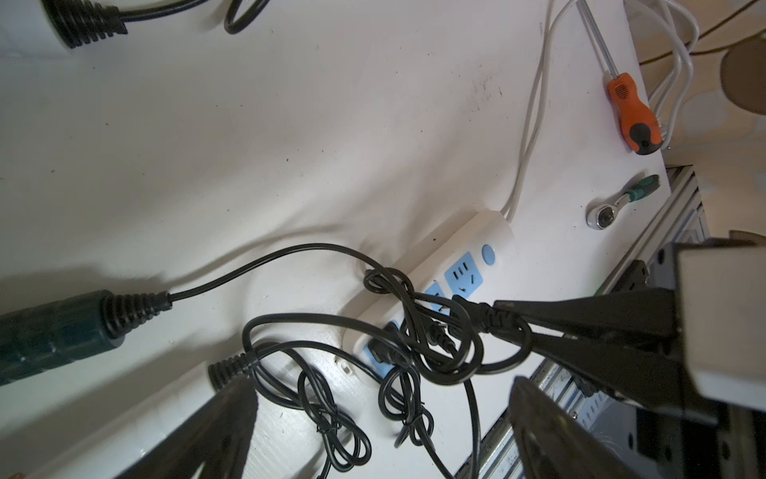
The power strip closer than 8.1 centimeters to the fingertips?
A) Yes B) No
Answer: B) No
